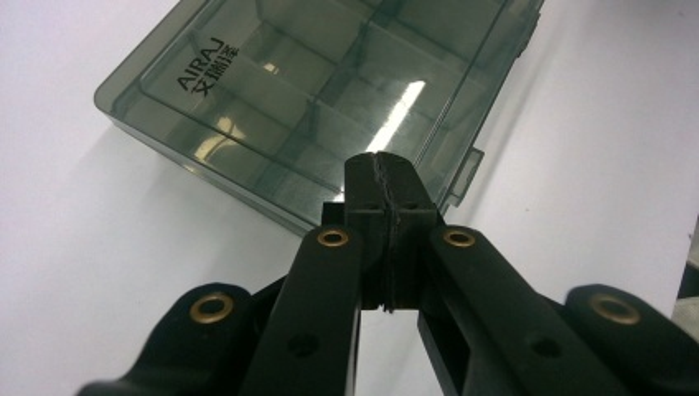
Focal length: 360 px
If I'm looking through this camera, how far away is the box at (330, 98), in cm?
about 19.8 centimeters
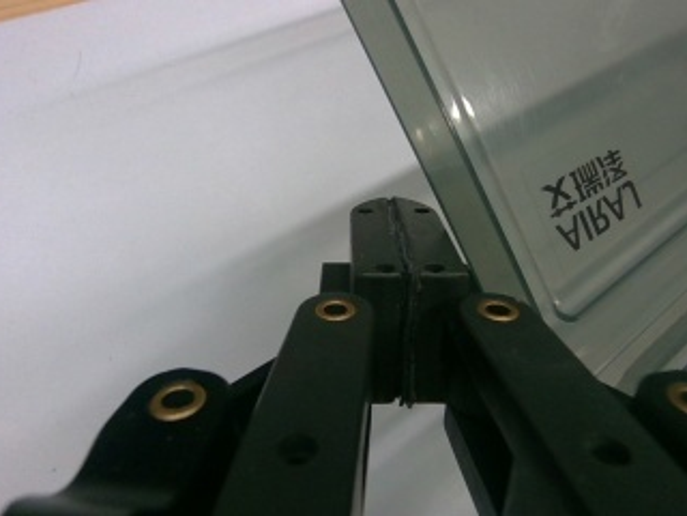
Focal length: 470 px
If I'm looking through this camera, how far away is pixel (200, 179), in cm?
about 15.5 centimeters
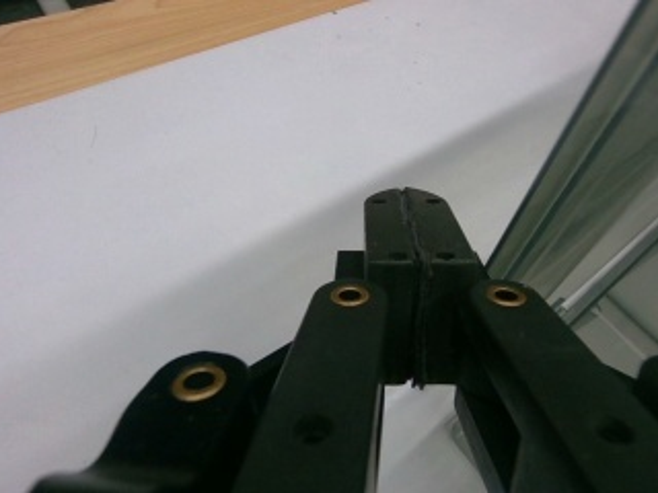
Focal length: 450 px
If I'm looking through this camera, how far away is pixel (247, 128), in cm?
about 22.0 centimeters
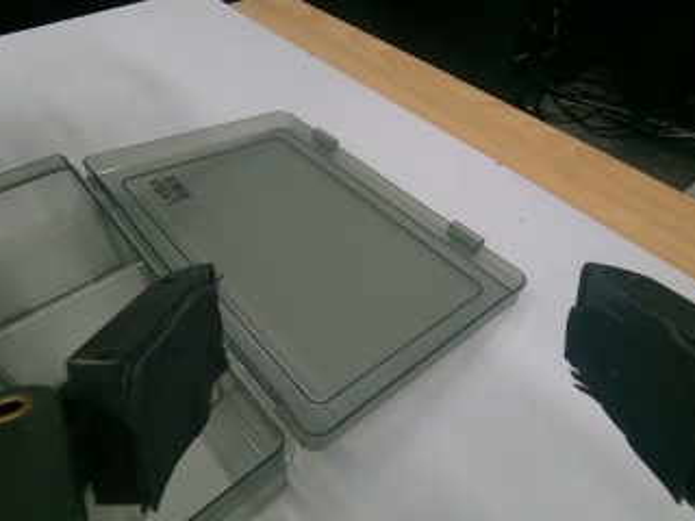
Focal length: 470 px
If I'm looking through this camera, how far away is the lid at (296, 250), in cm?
about 25.1 centimeters
